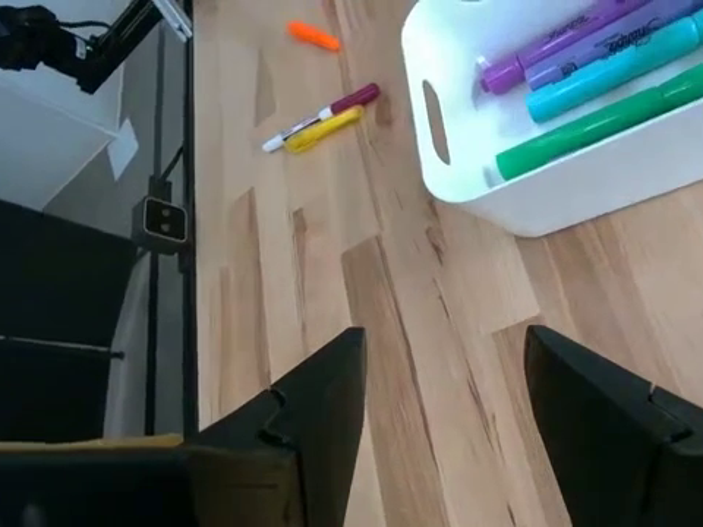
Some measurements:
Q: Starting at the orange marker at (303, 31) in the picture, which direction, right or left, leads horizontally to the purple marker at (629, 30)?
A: Right
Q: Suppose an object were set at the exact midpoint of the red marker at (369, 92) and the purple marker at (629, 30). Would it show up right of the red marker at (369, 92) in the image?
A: Yes
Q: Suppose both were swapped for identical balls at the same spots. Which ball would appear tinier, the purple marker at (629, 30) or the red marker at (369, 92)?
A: The red marker
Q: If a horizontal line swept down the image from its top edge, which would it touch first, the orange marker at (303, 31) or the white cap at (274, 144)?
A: The orange marker
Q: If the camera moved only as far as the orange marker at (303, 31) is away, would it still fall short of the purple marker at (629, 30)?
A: No
